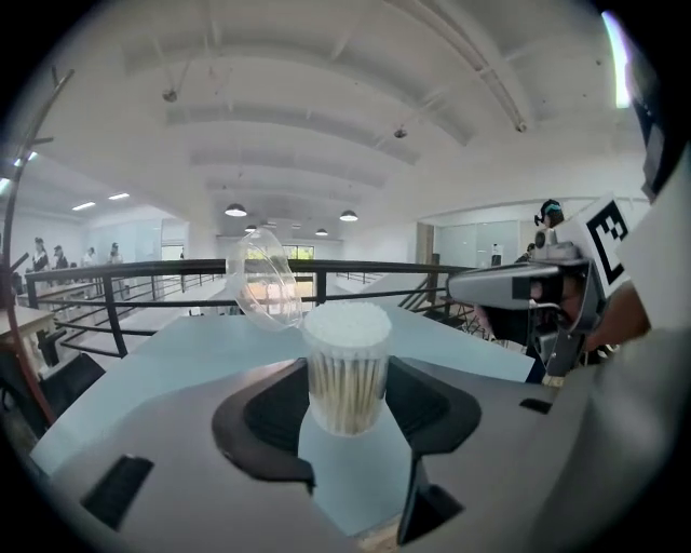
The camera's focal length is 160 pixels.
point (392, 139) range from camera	295 centimeters
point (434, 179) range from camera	325 centimeters
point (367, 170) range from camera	409 centimeters
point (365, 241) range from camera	579 centimeters
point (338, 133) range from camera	283 centimeters
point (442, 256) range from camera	502 centimeters
